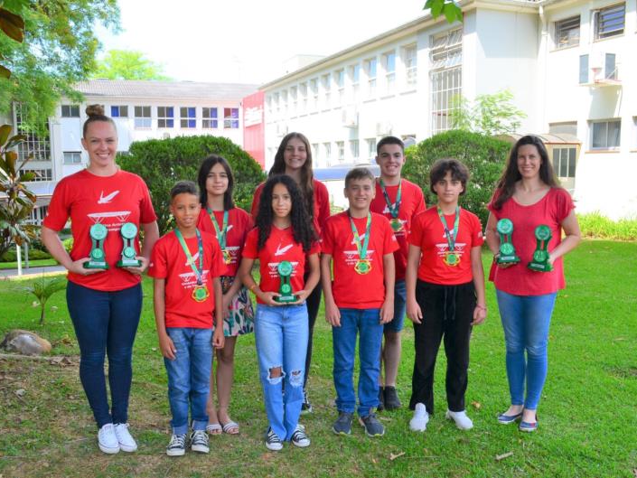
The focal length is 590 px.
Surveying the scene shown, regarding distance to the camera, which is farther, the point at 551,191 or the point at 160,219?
the point at 160,219

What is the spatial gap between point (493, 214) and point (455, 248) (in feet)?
1.46

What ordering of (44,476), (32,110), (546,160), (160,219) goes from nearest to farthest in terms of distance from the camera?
(44,476)
(546,160)
(160,219)
(32,110)

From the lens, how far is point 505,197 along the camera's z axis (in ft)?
13.0

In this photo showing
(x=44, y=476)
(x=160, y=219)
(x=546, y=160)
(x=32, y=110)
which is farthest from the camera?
(x=32, y=110)

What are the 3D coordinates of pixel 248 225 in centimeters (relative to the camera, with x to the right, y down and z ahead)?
(-46, -9, 384)

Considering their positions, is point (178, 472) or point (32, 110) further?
point (32, 110)

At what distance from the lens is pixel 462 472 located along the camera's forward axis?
3411mm

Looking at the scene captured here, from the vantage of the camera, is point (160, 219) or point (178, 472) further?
point (160, 219)

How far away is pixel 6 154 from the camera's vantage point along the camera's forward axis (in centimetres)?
557

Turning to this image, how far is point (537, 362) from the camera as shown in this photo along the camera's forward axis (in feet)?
12.7

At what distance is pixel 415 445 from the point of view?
3.71m

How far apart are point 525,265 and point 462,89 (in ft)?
52.5

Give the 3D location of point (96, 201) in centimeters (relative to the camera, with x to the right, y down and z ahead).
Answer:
(-126, -21, 335)

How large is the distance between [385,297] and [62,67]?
21.0 metres

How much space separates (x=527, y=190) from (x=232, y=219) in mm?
1936

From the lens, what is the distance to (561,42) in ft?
56.7

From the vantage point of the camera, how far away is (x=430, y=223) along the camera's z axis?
12.6ft

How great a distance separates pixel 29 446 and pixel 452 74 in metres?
18.3

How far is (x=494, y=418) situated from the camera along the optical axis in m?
4.11

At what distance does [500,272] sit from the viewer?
3910mm

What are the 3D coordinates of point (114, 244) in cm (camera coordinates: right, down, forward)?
(-116, 3, 337)

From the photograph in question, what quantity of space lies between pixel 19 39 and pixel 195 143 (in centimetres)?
602
